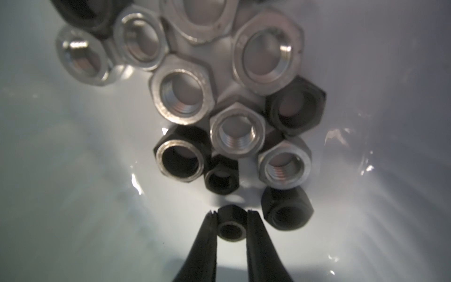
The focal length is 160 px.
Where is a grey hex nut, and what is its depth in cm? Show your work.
Pixel: (235, 142)
Endpoints: (210, 127), (265, 127)
Size in the image = 265 − 210 = 55 px
True size ≈ 2.4 cm
Depth = focal length × true size / size in the image = 160 × 2.4 / 55 = 7.0 cm
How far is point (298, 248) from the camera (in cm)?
12.0
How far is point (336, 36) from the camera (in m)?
0.060
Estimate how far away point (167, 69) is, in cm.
6.1
